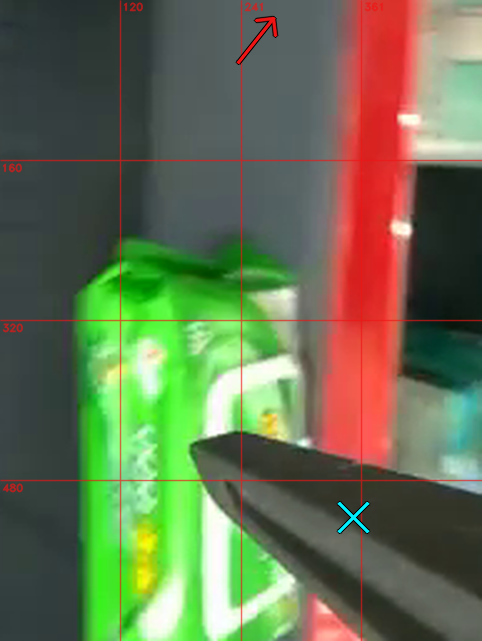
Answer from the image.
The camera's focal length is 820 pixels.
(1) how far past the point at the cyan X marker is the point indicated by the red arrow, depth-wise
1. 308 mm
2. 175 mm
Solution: 1
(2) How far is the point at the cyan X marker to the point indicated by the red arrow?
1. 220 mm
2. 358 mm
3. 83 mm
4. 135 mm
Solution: 2
